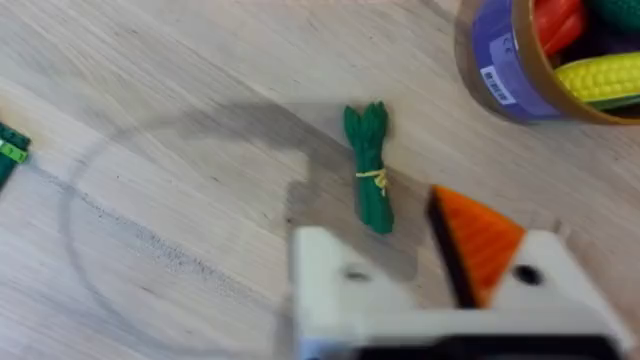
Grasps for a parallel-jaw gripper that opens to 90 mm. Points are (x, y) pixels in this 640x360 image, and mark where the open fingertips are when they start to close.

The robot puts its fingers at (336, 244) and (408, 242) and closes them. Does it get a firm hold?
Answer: No

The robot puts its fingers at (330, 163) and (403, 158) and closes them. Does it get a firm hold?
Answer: Yes

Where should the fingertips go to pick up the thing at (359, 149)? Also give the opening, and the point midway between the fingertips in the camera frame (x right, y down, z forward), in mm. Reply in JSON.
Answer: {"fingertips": [[341, 173], [392, 163]], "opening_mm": 42, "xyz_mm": [41, -12, 294]}

